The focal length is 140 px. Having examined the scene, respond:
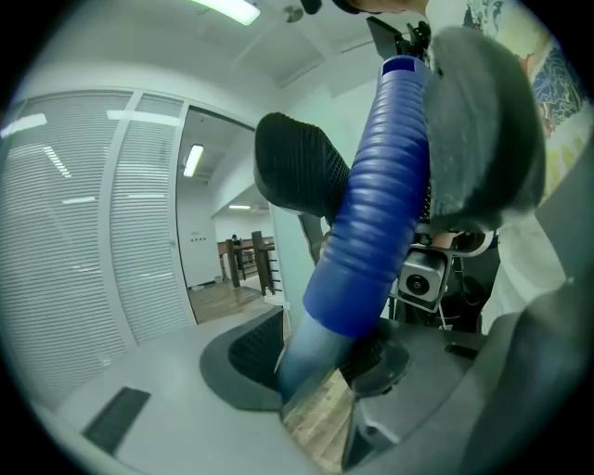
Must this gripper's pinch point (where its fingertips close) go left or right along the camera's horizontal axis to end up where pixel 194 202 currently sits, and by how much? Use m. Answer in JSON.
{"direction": "left", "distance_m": 3.595}

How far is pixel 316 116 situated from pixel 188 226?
4.734 meters

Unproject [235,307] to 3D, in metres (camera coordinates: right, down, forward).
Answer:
(-1.293, 1.392, 2.448)

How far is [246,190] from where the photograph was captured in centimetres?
299.1

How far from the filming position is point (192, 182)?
3.930 metres

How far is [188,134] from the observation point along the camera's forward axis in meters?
2.246

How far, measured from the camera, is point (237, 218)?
454.9 cm

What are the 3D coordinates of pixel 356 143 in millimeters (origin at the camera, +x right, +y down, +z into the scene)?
(436, -734, 934)

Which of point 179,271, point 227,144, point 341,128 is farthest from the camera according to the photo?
point 227,144

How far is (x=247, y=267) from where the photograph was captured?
426.5cm

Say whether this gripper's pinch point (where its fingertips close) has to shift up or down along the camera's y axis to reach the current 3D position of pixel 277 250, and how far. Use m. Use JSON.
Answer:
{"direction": "down", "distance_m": 0.098}

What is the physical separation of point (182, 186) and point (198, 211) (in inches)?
39.53

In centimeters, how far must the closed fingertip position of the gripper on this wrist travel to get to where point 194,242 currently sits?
517.5

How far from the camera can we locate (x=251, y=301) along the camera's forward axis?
2.685 m

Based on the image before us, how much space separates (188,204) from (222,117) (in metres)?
3.963

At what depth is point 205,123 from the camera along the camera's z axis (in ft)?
7.128

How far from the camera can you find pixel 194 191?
3.990 meters

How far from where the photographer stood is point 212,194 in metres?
4.122

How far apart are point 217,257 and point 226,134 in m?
3.862

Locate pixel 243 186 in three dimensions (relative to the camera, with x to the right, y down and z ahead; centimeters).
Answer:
(-129.0, -115.3, 292.6)

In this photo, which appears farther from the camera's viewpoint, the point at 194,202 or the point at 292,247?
the point at 194,202

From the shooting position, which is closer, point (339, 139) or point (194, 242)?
point (339, 139)

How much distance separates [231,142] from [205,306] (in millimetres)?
4041

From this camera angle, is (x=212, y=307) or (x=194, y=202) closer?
(x=212, y=307)

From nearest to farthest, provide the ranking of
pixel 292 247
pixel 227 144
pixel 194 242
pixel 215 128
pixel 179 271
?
pixel 179 271 < pixel 292 247 < pixel 215 128 < pixel 227 144 < pixel 194 242

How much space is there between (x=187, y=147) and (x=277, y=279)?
3.858m

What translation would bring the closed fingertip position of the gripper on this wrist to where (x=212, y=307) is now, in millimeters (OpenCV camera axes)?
(-1886, 1440, 2384)
